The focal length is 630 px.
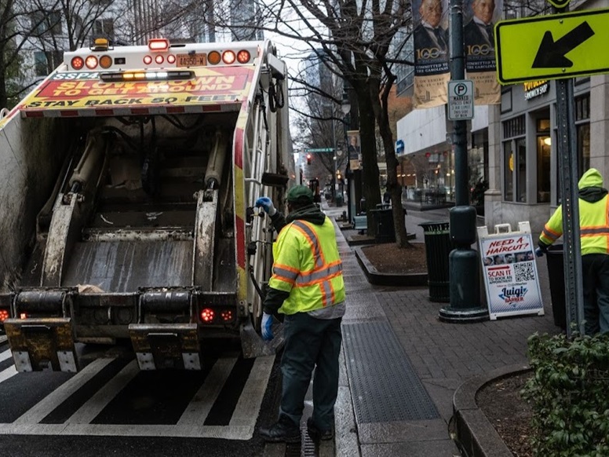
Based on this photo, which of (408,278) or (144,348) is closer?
(144,348)

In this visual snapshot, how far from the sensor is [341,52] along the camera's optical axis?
42.5ft

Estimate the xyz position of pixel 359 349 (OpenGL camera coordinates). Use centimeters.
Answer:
(55, -123, -644)

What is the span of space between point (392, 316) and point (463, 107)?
104 inches

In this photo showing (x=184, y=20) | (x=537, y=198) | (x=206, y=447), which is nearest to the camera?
(x=206, y=447)

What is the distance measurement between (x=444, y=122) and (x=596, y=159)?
16.2 m

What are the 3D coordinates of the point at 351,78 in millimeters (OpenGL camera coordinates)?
(1059, 3440, -14483)

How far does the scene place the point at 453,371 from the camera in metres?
5.43

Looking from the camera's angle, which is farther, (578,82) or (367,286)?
(578,82)

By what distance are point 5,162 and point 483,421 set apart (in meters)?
4.13

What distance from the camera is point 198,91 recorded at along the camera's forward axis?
17.5 ft

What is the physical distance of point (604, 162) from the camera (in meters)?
12.4

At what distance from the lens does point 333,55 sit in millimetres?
14528

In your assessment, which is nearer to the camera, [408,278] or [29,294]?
[29,294]

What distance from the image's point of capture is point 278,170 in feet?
23.5

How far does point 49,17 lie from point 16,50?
7.28 ft

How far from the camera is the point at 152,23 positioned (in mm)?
15226

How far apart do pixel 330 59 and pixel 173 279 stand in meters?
10.8

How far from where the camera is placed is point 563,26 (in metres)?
3.50

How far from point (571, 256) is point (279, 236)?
1.78 m

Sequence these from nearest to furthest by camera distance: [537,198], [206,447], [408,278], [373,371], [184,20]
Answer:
[206,447] < [373,371] < [408,278] < [184,20] < [537,198]

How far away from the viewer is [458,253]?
7.23 metres

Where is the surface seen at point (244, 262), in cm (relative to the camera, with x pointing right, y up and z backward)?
(-45, -26, -468)
